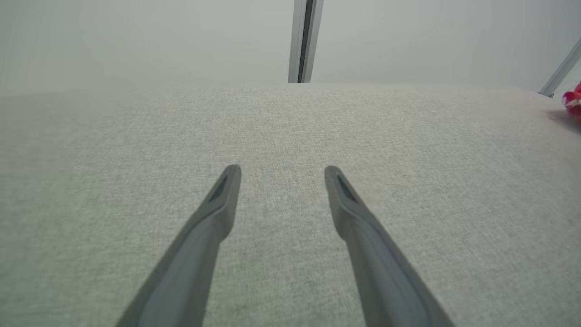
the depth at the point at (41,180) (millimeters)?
150 millimeters
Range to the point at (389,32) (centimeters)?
60.8 centimeters
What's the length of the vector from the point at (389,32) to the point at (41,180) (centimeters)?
73.8 centimeters
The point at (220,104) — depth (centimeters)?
25.7 centimeters
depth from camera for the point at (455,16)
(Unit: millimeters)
610 millimeters
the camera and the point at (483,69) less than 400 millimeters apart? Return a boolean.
false
